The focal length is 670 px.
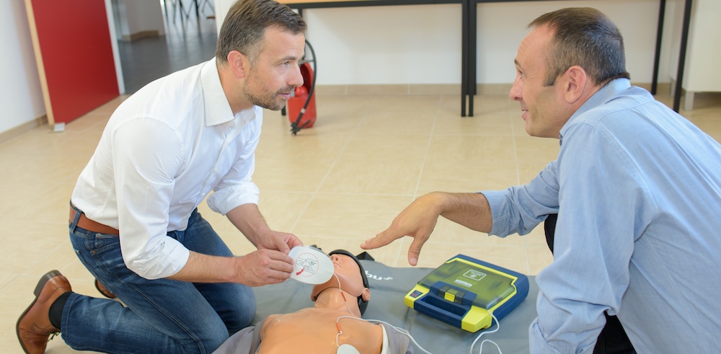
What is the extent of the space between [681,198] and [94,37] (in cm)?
450

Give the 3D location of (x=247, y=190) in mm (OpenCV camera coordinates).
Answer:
(-343, 42, 2029)

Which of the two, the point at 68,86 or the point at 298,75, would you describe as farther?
the point at 68,86

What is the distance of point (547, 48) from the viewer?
136 centimetres

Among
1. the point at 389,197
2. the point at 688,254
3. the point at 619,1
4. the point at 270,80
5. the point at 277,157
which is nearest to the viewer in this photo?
the point at 688,254

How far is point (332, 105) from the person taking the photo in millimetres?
4781

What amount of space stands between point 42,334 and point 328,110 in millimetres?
2947

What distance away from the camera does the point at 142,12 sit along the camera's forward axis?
855 cm

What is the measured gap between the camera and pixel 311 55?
5.10 metres

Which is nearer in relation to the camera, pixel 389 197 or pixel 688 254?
pixel 688 254

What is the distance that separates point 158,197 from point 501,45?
3.62 metres

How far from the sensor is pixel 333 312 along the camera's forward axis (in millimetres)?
1775

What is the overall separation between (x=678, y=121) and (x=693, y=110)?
3270 millimetres

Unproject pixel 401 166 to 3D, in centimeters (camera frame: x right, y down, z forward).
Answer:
(21, -6, 344)

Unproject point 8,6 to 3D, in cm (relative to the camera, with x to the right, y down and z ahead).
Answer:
(-216, -105, 409)

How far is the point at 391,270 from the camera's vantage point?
2.29 m

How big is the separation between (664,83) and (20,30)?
4266mm

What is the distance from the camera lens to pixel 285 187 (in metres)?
3.21

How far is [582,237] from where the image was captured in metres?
1.18

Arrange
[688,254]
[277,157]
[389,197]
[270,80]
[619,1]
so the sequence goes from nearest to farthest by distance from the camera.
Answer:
[688,254]
[270,80]
[389,197]
[277,157]
[619,1]

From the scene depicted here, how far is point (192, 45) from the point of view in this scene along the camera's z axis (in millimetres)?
7582

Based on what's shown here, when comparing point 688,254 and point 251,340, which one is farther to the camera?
point 251,340

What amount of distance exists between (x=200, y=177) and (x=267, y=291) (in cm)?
62
